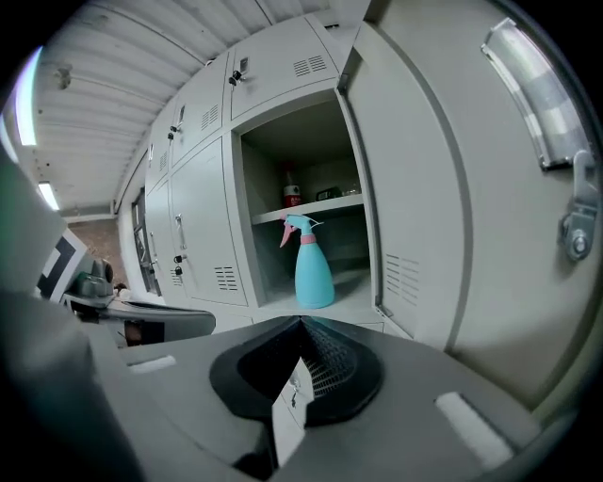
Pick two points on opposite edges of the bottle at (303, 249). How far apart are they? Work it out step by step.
Real span ~ 19.1 cm
Edges: (295, 215), (317, 308)
Span in the image = sqrt((317 - 295)**2 + (308 - 215)**2) = 96 px
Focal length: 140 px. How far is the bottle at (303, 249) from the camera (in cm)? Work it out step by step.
Depth = focal length * real span / span in the image = 140 * 19.1 / 96 = 27.9 cm
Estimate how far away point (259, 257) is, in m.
0.347
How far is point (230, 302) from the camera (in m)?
0.325
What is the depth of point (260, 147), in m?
0.366
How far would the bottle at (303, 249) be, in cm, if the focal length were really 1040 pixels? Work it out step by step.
Depth = focal length * real span / span in the image = 1040 * 19.1 / 96 = 206.9 cm
